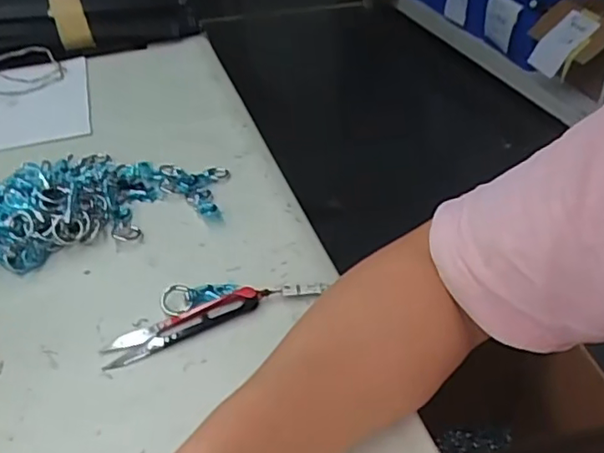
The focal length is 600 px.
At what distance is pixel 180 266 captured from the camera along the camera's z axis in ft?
1.50

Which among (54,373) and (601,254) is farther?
(54,373)

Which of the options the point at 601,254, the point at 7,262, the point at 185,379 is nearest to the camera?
the point at 601,254

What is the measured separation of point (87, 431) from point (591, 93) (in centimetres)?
212.8

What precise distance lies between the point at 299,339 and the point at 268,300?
116mm

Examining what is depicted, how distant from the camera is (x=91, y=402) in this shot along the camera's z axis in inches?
14.44

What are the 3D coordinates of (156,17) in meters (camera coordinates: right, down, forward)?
(-0.199, -0.287, 0.839)

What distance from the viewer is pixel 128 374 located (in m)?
0.38

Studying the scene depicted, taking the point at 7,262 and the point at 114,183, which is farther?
the point at 114,183

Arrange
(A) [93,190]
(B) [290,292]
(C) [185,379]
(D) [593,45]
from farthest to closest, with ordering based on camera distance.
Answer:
1. (D) [593,45]
2. (A) [93,190]
3. (B) [290,292]
4. (C) [185,379]

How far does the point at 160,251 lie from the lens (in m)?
0.48

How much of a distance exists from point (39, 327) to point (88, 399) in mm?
78

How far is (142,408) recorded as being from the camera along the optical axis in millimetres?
362

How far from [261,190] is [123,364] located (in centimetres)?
20.4

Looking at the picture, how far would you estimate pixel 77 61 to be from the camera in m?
0.80

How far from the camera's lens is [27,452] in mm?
343

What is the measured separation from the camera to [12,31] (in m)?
0.79

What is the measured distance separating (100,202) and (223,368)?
20.7 centimetres

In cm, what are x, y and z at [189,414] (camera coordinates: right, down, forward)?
(-6.5, 10.9, 35.4)

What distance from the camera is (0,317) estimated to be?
0.43 m

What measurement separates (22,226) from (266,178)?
201 mm

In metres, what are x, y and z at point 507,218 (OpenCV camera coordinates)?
(0.109, -0.004, 0.316)

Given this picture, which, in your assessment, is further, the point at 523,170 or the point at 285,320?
the point at 285,320
